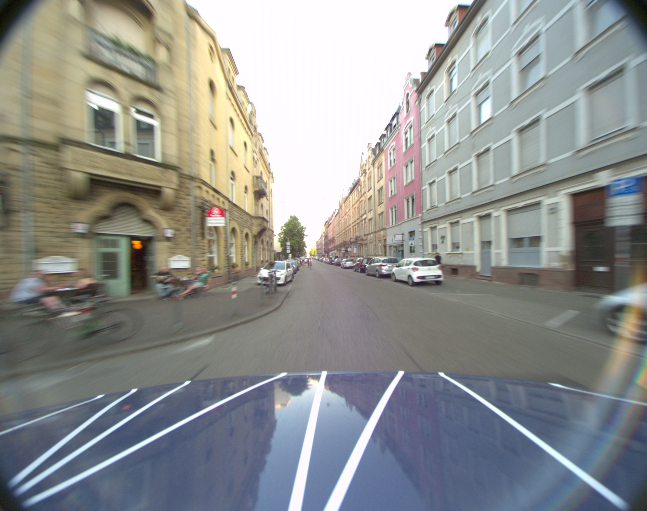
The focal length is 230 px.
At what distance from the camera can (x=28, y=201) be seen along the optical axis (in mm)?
6981

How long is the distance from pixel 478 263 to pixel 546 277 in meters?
3.98

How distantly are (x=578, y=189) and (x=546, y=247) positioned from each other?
2379 mm

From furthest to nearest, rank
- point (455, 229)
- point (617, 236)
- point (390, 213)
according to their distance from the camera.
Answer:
1. point (390, 213)
2. point (455, 229)
3. point (617, 236)

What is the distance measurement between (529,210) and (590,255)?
2.74 meters

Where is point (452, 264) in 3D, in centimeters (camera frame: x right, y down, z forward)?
(883, 47, 1575)

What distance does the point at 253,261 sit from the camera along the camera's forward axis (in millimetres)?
20583

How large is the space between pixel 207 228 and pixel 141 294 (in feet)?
13.9

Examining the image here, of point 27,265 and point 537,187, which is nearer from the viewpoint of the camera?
point 27,265

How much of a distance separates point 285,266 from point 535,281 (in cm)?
1276

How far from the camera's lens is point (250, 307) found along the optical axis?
8.24 metres

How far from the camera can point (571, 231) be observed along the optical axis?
8710 millimetres

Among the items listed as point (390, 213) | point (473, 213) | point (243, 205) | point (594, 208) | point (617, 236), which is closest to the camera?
point (617, 236)

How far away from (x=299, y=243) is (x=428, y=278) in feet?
131

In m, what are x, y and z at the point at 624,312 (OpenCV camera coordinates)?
(5.27, 0.95, 3.99)

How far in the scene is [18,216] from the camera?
6.91m

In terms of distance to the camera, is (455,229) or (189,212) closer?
(189,212)

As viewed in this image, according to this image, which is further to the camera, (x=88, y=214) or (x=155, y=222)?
(x=155, y=222)

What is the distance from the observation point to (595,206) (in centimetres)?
799

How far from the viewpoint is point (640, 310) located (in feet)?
12.6

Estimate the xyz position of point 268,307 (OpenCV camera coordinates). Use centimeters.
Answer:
(-202, 177, 813)

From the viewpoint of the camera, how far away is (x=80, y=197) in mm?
7482

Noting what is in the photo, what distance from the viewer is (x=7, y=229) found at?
680 centimetres
